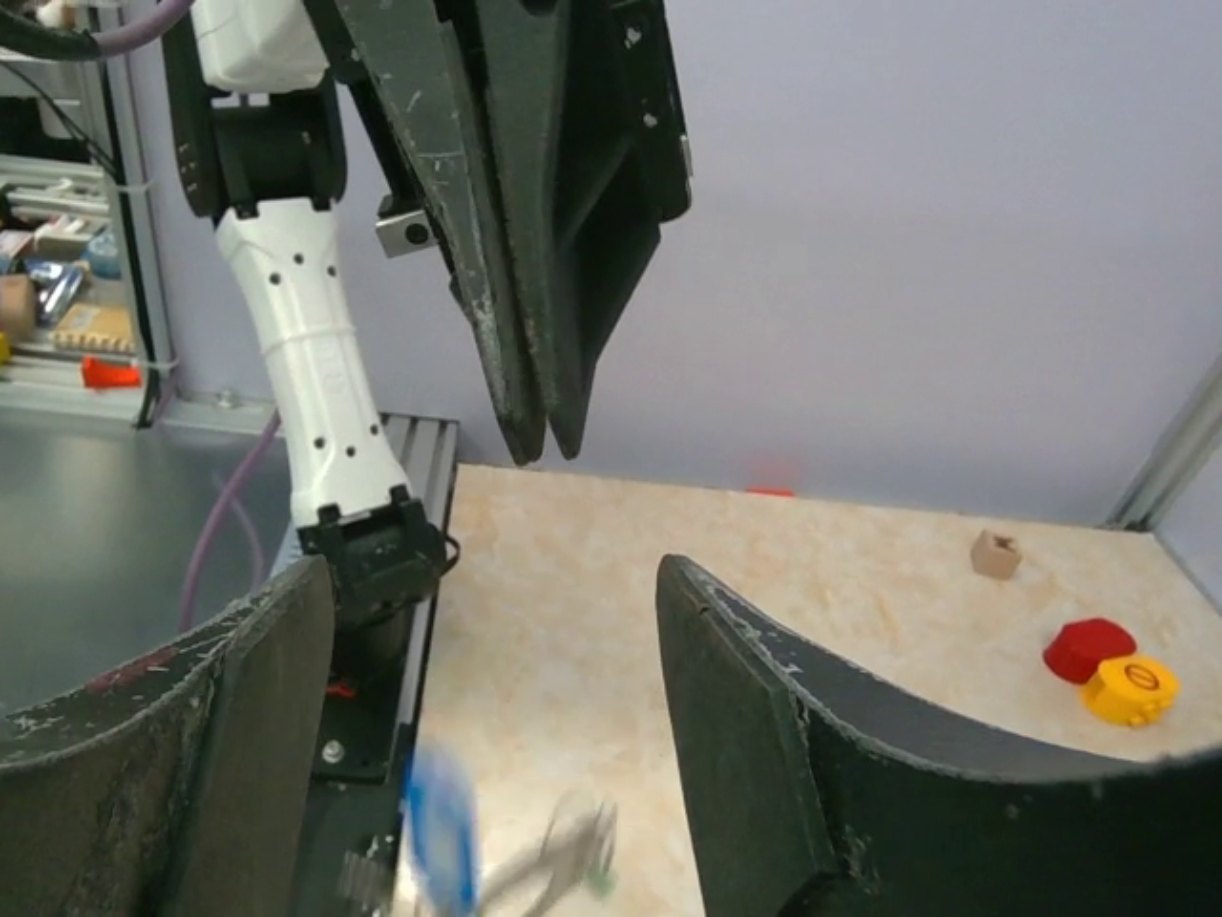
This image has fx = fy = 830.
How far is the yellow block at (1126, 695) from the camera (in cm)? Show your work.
Real span ≈ 6.0 cm
Endpoints: (1109, 720), (1153, 660)
Apparent span = √((1153 − 1109)² + (720 − 660)²) = 74 px
Depth = focal length × real span / apparent span = 830 × 6.0 / 74 = 67.3 cm
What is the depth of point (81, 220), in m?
1.080
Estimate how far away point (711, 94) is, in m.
0.646
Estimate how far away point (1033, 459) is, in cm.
84.4
